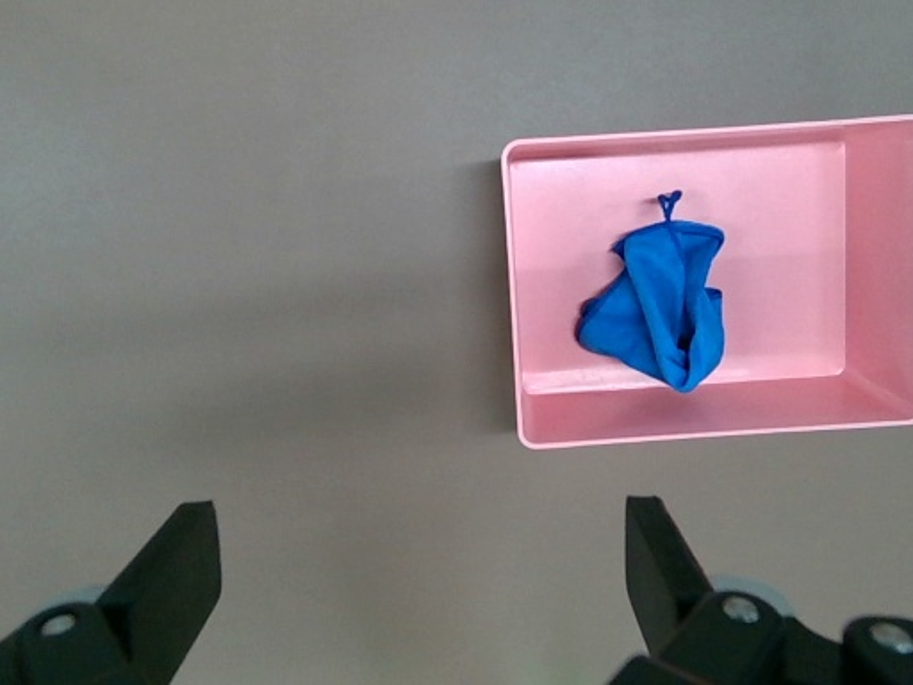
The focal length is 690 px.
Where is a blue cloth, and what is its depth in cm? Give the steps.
Pixel: (655, 320)
Endpoints: (634, 368), (705, 226)
Apparent size = √((705 − 634)² + (368 − 226)²) = 159 px
Real size ≈ 13.6 cm
Depth = focal length × real size ÷ apparent size = 690 × 13.6 ÷ 159 = 59.0 cm
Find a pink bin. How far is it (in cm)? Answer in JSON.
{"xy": [817, 204], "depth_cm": 61.1}
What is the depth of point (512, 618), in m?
0.669
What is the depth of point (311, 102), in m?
0.607
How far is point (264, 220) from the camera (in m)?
0.621
